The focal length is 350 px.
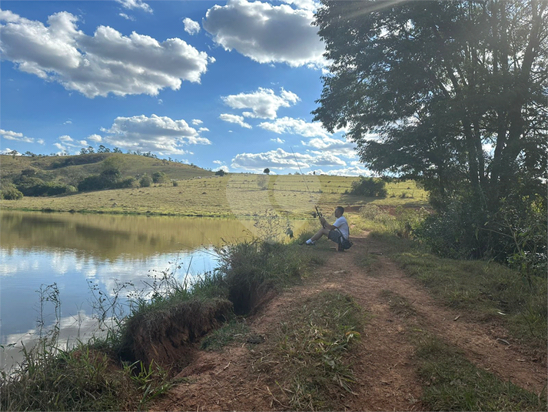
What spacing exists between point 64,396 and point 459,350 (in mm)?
3545

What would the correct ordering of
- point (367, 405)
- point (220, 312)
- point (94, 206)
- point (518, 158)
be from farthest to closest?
point (94, 206) → point (518, 158) → point (220, 312) → point (367, 405)

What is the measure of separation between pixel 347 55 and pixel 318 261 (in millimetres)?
7793

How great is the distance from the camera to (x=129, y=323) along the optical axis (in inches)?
179

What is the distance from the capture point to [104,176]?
56625mm

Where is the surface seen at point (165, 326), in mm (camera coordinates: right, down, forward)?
(-1397, 1556, 4453)

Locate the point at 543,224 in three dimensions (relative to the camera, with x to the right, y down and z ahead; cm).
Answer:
(375, 26, 482)

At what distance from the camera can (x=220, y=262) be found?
7.12 metres

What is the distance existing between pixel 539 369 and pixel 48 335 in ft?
17.0

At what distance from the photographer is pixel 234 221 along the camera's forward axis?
28906mm

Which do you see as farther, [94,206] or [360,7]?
[94,206]

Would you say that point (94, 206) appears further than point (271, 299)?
Yes

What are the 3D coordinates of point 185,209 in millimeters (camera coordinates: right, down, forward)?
(-9396, 409, 36719)

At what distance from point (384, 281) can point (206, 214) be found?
29157 millimetres

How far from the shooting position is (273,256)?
7.04 metres

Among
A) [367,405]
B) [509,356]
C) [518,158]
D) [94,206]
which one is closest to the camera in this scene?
[367,405]

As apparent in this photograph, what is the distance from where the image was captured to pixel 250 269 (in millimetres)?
6332

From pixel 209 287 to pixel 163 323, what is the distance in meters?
1.62

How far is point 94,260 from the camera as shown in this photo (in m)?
10.9

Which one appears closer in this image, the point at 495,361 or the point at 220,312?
the point at 495,361

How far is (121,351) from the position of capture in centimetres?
436

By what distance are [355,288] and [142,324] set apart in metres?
3.13

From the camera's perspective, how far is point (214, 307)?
199 inches
